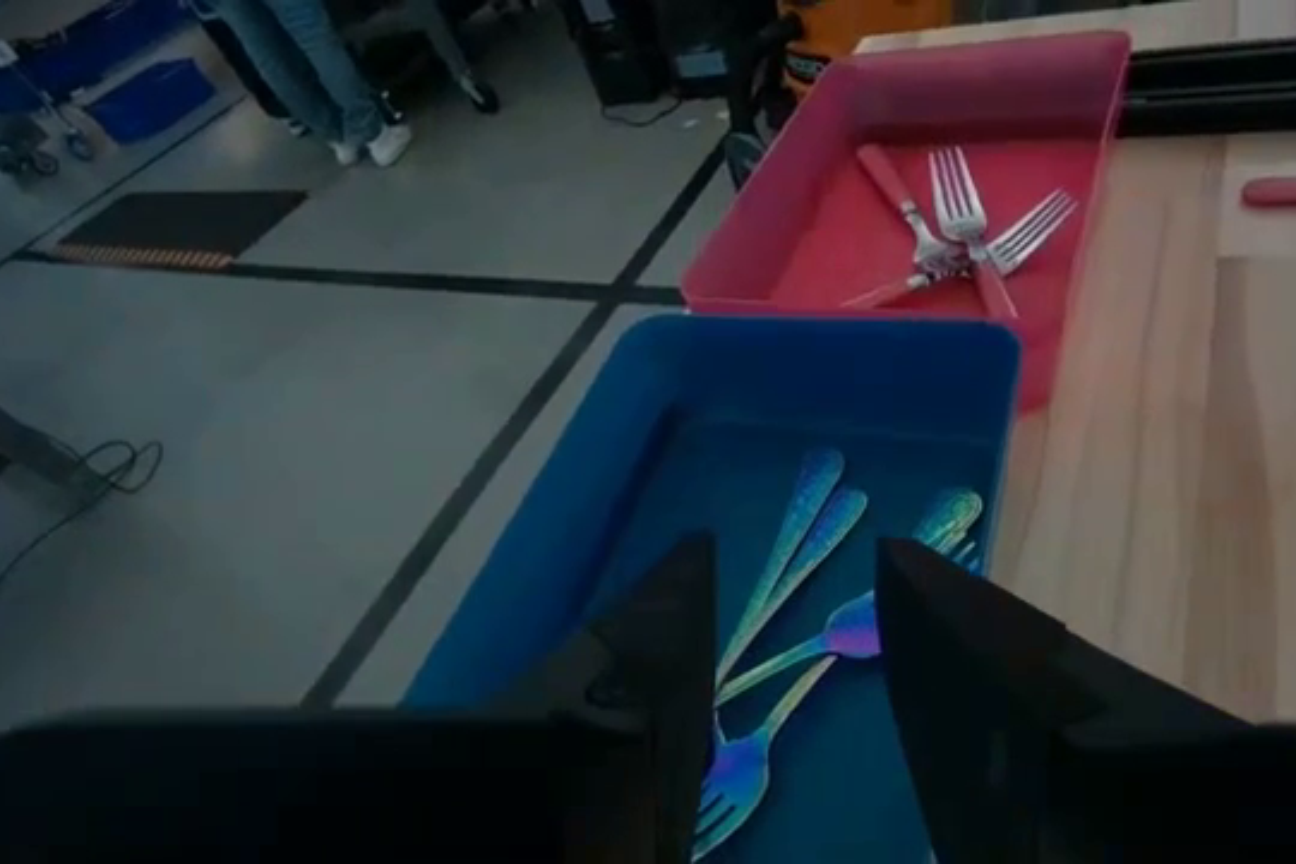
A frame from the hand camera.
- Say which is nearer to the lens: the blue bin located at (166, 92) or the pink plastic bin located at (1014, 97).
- The pink plastic bin.
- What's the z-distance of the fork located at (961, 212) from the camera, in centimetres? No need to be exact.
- About 47 centimetres.
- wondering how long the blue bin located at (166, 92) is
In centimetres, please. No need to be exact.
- About 56 centimetres.
